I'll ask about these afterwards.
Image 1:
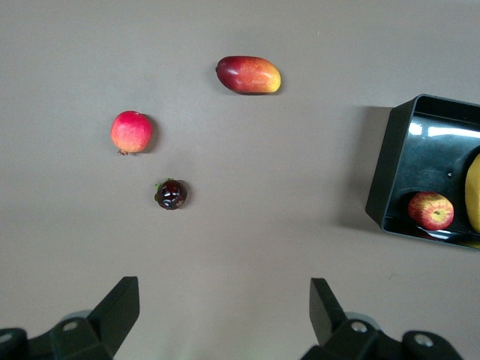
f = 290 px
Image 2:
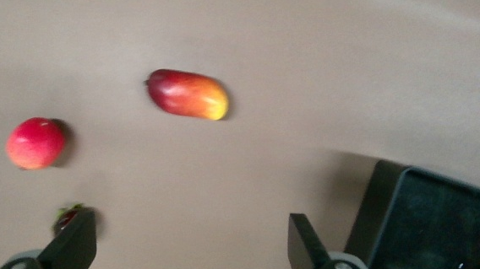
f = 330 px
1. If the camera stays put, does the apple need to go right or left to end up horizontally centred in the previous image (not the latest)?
Left
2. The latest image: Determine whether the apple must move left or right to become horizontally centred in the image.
Right
